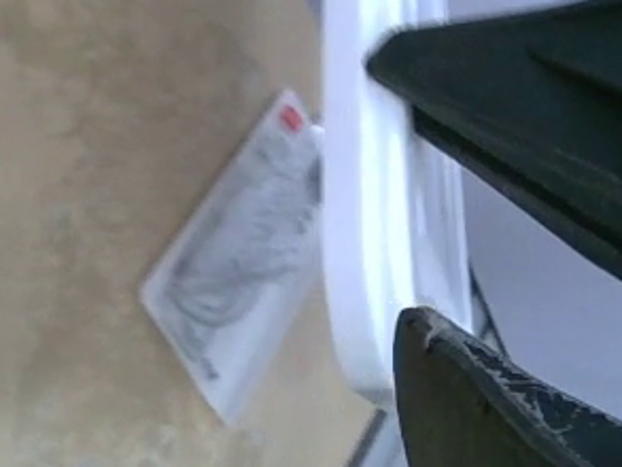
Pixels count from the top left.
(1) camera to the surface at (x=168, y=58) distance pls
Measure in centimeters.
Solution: 42.8
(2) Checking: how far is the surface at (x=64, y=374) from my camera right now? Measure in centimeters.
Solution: 34.8
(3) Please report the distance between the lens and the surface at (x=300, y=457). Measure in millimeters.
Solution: 466
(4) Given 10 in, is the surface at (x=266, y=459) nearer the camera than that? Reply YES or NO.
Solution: NO
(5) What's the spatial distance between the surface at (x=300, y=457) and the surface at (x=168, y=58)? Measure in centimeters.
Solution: 20.8
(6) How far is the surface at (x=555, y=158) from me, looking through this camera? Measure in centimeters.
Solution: 20.0
